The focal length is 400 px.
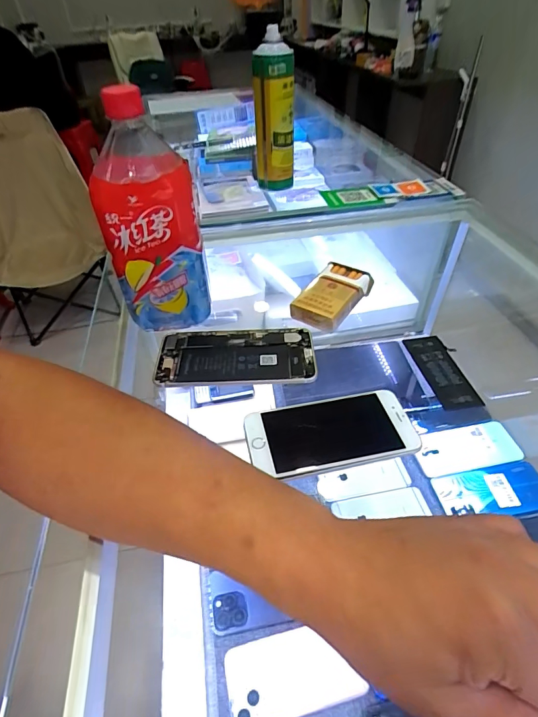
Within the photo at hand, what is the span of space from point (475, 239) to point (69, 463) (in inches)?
36.54

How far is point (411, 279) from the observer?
103.6cm

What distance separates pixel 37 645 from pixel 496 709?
1232 mm

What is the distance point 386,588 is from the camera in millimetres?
188

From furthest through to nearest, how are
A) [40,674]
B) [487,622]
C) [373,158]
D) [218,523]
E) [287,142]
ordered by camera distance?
[373,158]
[40,674]
[287,142]
[218,523]
[487,622]

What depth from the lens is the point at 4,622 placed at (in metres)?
1.07

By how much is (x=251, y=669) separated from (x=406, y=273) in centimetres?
90.7

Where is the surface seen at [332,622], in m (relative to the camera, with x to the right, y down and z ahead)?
(0.031, 0.129, 0.194)

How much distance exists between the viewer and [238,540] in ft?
0.71

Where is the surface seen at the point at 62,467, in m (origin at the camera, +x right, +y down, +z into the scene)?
(-0.126, 0.067, 0.242)

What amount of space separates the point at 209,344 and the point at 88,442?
7.31 inches

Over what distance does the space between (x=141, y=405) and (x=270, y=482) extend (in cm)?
10.7

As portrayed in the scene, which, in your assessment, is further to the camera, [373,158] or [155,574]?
[373,158]

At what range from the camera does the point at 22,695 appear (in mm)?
964

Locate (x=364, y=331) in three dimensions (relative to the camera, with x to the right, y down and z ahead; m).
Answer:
(0.203, -0.057, 0.845)

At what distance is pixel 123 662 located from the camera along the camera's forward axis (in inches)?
39.68

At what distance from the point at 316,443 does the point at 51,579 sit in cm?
113.0

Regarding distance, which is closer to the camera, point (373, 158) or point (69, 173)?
point (373, 158)

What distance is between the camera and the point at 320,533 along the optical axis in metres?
0.22

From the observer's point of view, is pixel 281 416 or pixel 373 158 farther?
pixel 373 158

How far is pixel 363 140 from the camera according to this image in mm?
1648

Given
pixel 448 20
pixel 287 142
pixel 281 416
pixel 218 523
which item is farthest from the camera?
pixel 448 20

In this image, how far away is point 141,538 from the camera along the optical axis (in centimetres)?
24.5
